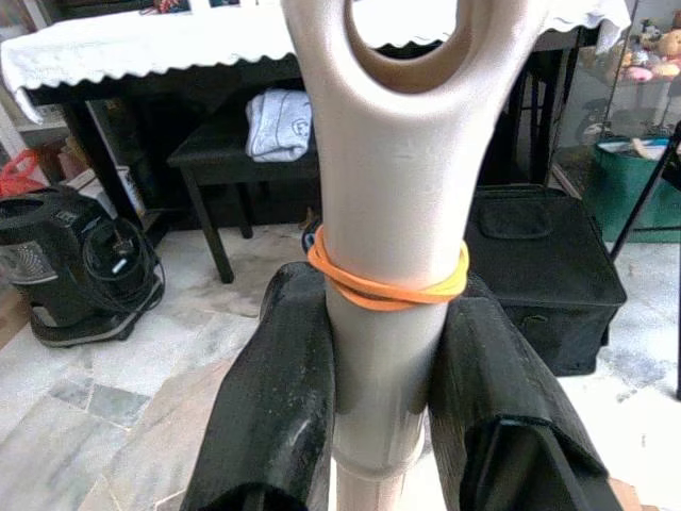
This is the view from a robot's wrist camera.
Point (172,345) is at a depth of 117.8 centimeters.
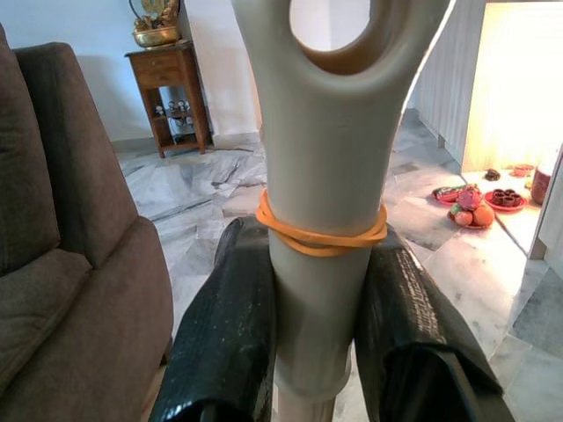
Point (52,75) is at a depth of 76.4 centimeters.
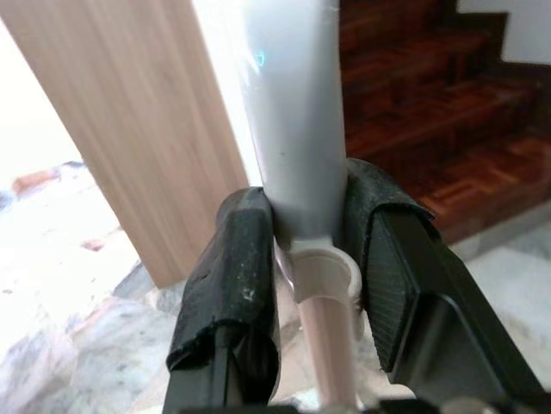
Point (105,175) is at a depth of 106.0 centimeters.
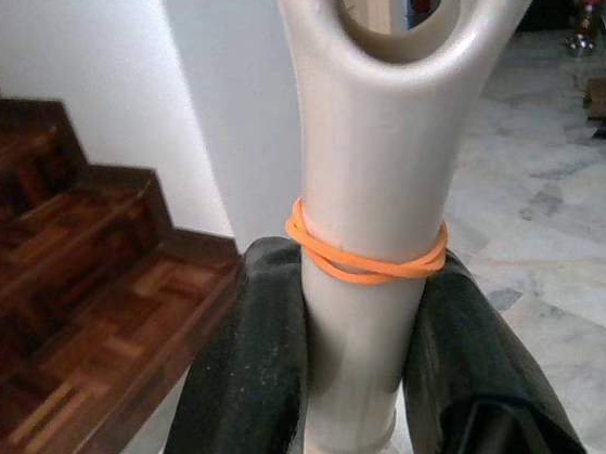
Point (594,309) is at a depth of 100.9 centimeters.
